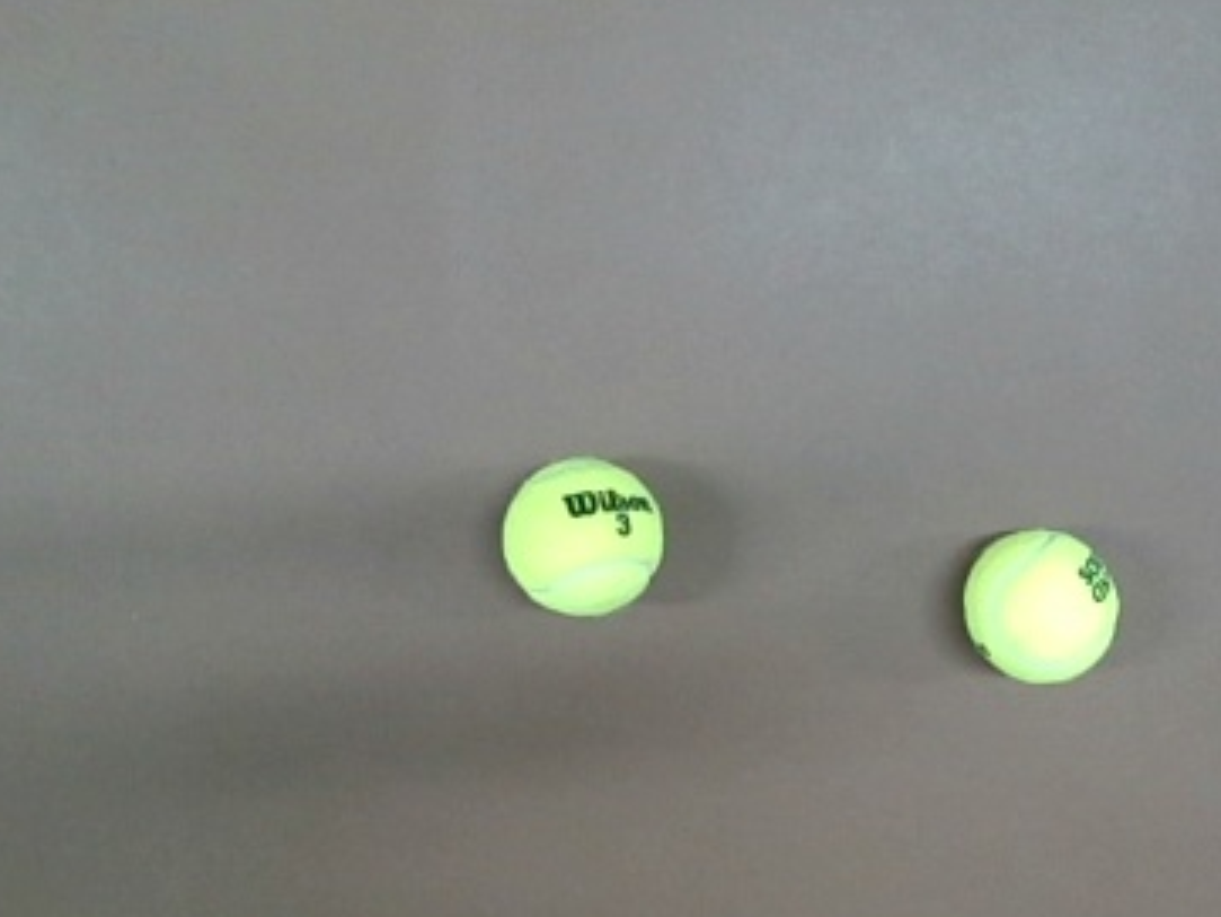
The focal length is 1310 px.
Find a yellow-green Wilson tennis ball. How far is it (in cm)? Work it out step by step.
Location: (1040, 587)
Endpoints: (965, 607), (1117, 607)
Size in the image = 1117 − 965 = 152 px
Actual size ≈ 6.5 cm
Distance = focal length × actual size ÷ size in the image = 1310 × 6.5 ÷ 152 = 56.0 cm
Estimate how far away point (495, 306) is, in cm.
58.6
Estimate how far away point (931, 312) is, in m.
0.592
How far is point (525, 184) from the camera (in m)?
0.578
